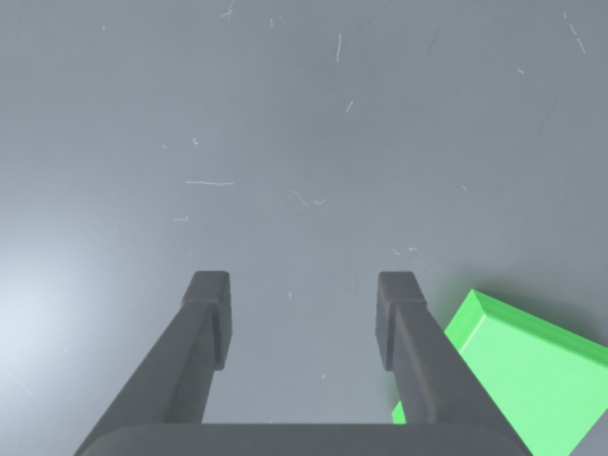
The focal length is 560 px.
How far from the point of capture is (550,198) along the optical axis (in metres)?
0.22

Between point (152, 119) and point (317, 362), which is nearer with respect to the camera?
point (152, 119)

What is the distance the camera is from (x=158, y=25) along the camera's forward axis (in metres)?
0.20

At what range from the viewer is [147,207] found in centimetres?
22.7

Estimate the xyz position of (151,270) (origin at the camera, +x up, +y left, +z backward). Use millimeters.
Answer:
(-18, 65, -238)

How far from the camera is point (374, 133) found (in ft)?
0.70

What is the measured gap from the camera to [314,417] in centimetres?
26.3

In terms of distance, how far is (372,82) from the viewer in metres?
0.21

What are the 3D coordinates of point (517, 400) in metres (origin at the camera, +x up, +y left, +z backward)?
(-0.071, -0.088, -0.229)

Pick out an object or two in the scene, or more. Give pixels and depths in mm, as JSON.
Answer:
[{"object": "box", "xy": [531, 372], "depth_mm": 224}]

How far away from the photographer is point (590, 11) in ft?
0.64

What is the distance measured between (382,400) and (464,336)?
2.27 inches

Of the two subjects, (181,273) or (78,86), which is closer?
(78,86)

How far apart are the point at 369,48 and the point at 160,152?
0.09 m

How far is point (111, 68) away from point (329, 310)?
13.1cm

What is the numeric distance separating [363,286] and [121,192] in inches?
4.22

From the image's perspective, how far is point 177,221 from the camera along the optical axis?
0.23 meters

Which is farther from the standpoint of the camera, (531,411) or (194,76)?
(531,411)
